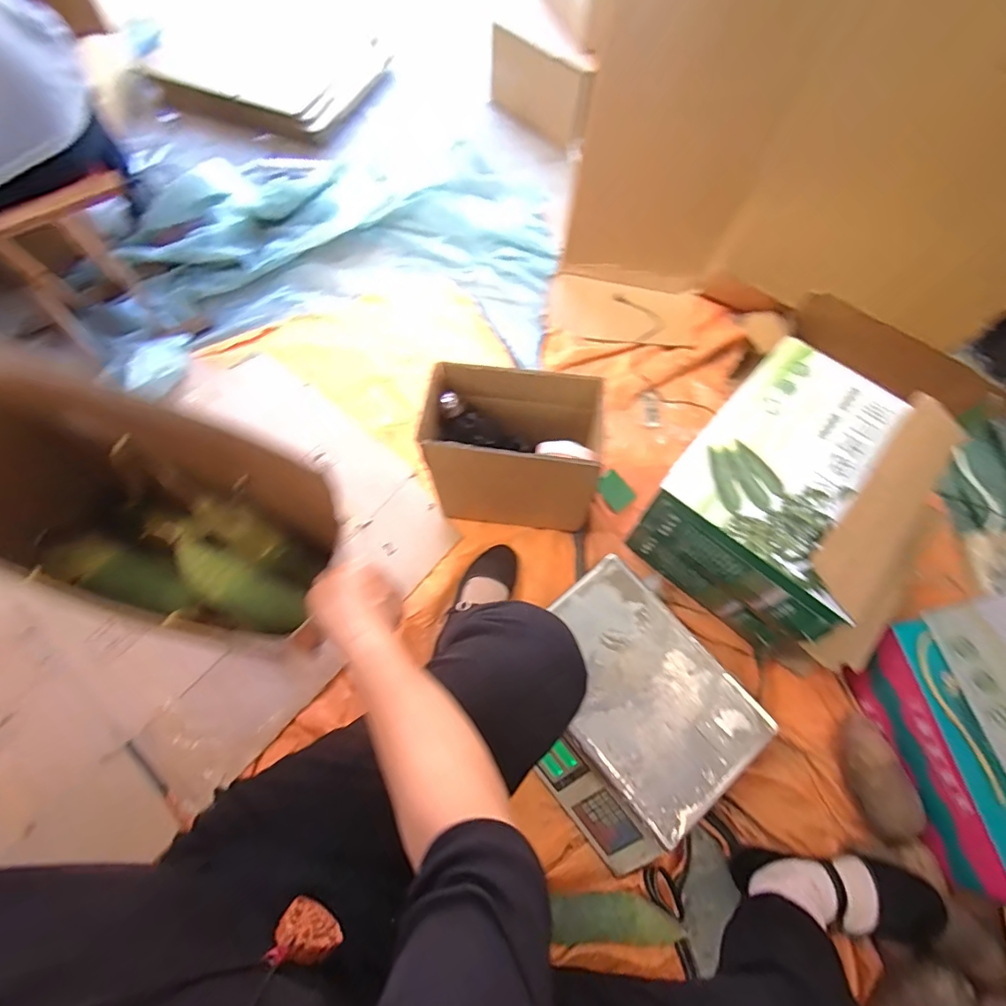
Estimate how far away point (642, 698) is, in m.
0.684
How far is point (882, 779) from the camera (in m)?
0.674
